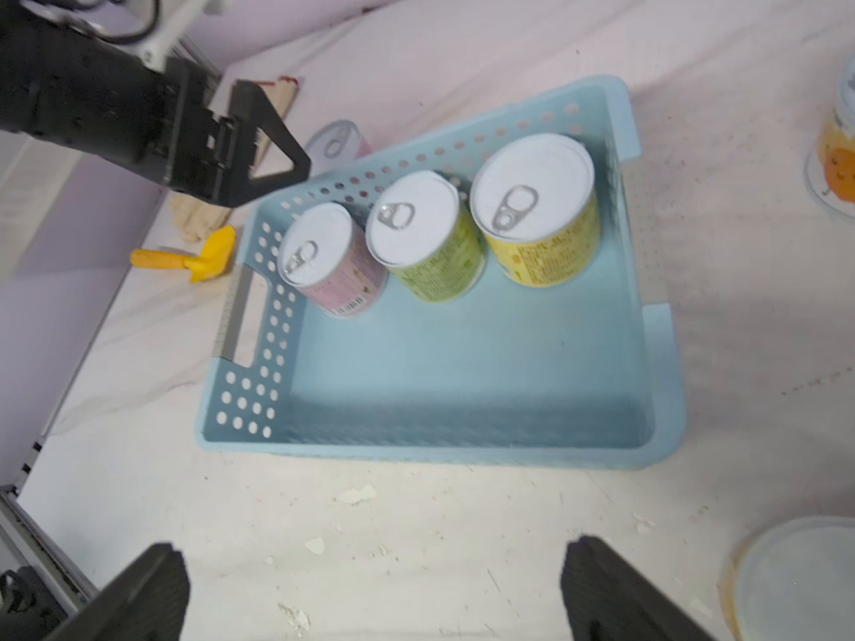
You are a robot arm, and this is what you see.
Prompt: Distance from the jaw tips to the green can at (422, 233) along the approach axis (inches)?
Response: 9.4 in

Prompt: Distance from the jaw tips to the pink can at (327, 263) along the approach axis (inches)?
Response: 10.4 in

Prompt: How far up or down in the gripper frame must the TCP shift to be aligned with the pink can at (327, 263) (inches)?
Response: 1.3 in down

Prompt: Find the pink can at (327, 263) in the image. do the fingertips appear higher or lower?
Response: Lower

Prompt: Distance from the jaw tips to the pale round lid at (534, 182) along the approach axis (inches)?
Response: 8.7 in

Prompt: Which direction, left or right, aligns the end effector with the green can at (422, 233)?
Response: Right

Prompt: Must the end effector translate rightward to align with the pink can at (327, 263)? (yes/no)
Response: No

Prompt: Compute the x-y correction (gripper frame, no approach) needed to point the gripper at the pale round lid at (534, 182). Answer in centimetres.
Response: 10.2 cm to the right, 3.4 cm up

